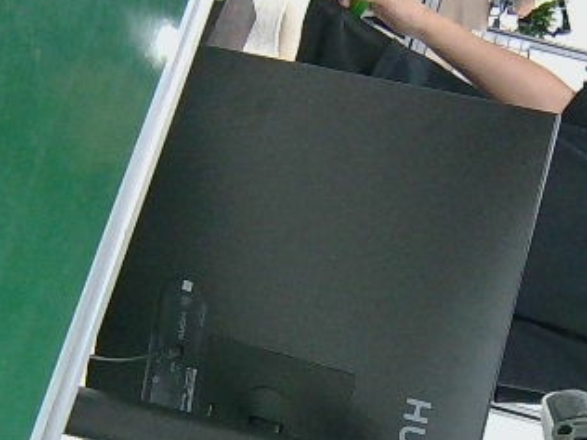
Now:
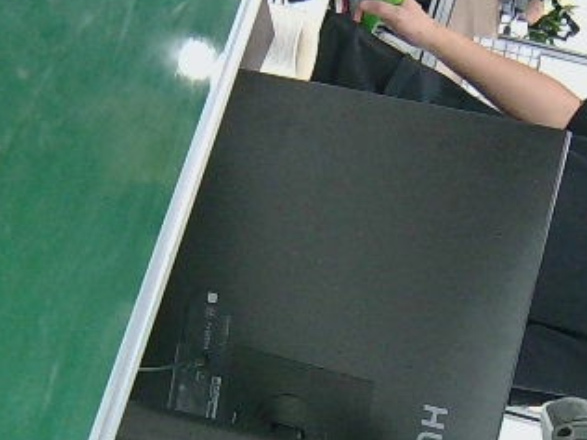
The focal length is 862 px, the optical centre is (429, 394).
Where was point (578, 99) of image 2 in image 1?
[571, 89]
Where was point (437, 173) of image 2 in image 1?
[421, 157]
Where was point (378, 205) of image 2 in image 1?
[359, 190]
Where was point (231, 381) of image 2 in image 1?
[207, 373]
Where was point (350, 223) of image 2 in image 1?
[330, 209]
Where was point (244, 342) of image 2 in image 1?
[220, 332]
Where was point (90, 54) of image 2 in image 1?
out of view
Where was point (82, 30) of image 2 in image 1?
out of view
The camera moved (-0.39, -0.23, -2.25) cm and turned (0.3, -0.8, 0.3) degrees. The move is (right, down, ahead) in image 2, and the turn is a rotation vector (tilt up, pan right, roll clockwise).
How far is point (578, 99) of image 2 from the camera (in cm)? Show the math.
In image 1: (571, 89)
Lens distortion: small
Corrected for the turn = (571, 89) rotated by (-0.3, 0.8, -0.3) degrees = (582, 93)
Shift in y = 93 − 99 = -6 px, too small to triangulate
Depth ≈ 145.5 cm
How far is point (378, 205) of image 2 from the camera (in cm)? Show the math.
In image 1: (359, 190)
Lens distortion: small
Corrected for the turn = (359, 190) rotated by (-0.3, 0.8, -0.3) degrees = (370, 195)
Shift in y = 195 − 205 = -10 px
Pixels from centre = 195 − 394 = -199 px
Depth = (focal length × move down − pixels from centre × move ahead) / shift = (862 × (-0.23) − (-199) × (-2.25)) / (-10) = (-198.26 − 447.75) / (-10) = -646.01 / (-10) = 64.6 cm
